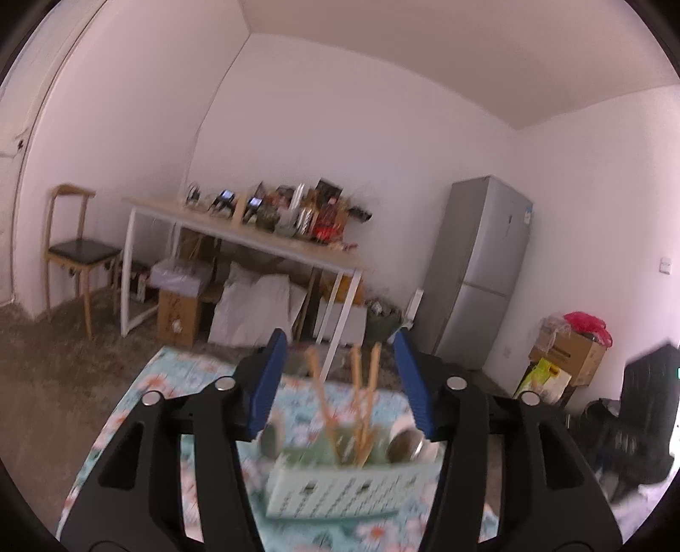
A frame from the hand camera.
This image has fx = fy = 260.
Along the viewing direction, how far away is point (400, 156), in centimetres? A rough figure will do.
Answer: about 224cm
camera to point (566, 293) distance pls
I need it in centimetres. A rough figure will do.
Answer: about 141cm
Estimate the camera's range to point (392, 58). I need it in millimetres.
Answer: about 1992mm
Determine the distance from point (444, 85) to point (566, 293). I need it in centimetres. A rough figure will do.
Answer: about 237cm
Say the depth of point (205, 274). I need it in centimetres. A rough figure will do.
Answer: about 131cm
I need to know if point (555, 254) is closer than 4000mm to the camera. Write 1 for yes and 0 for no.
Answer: 1
